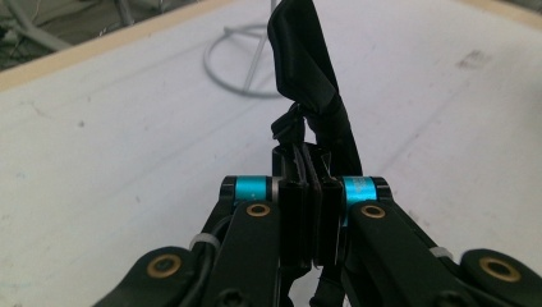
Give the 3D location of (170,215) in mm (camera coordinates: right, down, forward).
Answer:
(-71, 44, 196)

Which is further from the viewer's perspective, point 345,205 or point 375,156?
point 375,156

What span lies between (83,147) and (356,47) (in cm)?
30.5

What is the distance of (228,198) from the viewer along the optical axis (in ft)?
0.29

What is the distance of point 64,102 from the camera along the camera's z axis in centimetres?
26.0

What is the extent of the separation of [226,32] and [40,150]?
229 millimetres

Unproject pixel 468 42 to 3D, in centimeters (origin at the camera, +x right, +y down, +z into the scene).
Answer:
(25.2, -14.1, 35.1)

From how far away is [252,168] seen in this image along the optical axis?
8.77 inches

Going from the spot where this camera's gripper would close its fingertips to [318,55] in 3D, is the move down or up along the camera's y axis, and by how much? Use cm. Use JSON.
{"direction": "up", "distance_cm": 4.4}

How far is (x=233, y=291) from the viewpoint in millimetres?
49

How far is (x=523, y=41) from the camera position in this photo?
357 millimetres

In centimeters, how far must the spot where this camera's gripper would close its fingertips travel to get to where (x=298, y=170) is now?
1.7

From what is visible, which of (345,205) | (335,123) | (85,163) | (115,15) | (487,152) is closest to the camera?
(345,205)

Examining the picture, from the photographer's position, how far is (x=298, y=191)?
84 millimetres

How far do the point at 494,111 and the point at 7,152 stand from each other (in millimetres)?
441

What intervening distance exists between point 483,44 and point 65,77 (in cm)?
49.1

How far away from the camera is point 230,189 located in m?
0.09

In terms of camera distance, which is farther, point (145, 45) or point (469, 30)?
point (469, 30)

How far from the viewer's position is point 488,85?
0.30m

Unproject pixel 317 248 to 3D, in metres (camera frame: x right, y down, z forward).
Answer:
(0.014, 0.029, 0.084)

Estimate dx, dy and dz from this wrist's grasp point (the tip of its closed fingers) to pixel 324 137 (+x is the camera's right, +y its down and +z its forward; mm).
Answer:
(14, -15, 11)

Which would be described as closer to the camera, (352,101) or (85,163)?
(85,163)

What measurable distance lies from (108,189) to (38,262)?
0.191 feet

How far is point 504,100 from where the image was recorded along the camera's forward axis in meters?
0.28

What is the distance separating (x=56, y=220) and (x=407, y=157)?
27.0 centimetres

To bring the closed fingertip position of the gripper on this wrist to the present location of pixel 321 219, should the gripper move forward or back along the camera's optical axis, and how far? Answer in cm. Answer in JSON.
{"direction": "back", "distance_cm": 3.0}

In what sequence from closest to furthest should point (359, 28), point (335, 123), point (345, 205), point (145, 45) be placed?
point (345, 205), point (335, 123), point (145, 45), point (359, 28)
